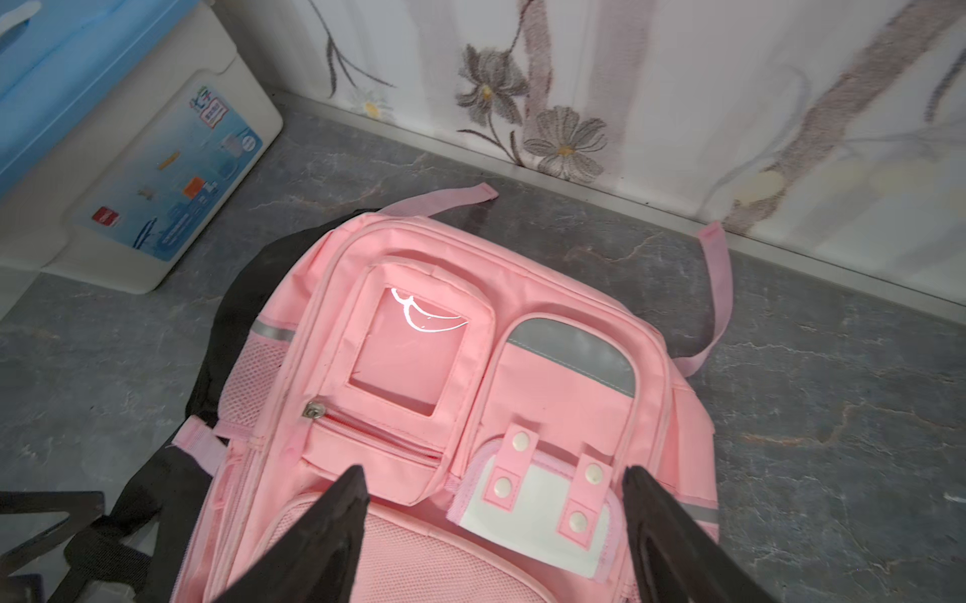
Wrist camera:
Input: If the photo were mistakenly rotated 180 degrees and then flipped top-to-bottom, which side of centre would the metal zipper slider near (313,411) be on, right or left?
Output: right
Input: If the gripper moved left, as seen from its wrist camera, would that carry it toward the metal zipper slider near (313,411)?
Output: yes
